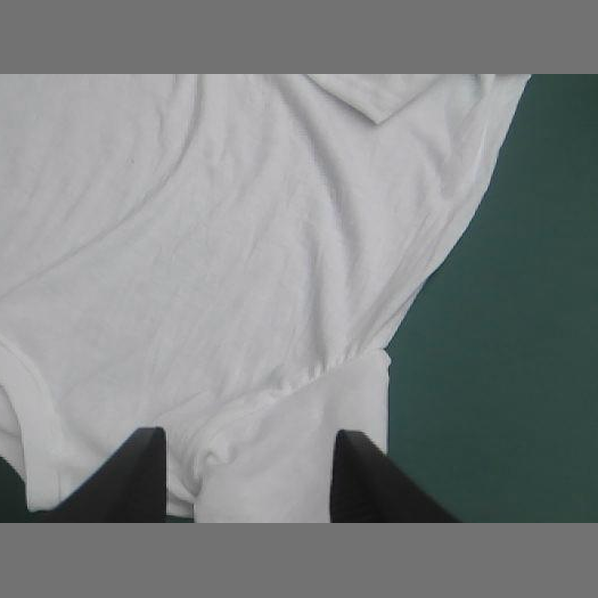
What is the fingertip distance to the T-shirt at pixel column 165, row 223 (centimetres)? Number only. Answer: 28.8
